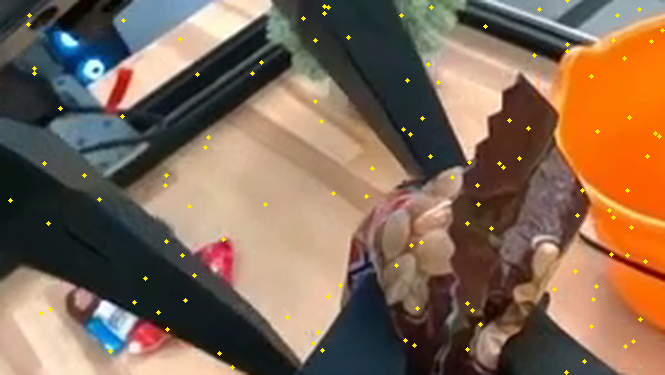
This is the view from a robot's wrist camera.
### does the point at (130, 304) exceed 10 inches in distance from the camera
no

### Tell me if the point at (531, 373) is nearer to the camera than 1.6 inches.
no

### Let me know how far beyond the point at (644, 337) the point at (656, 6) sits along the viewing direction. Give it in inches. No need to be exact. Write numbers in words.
sixty-one inches

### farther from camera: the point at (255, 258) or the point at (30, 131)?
the point at (255, 258)

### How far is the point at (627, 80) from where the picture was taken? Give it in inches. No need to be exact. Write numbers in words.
seventeen inches

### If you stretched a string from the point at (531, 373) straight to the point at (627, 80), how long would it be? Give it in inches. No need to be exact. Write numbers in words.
sixteen inches

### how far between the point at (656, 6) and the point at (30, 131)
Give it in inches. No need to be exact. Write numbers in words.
eighty-three inches

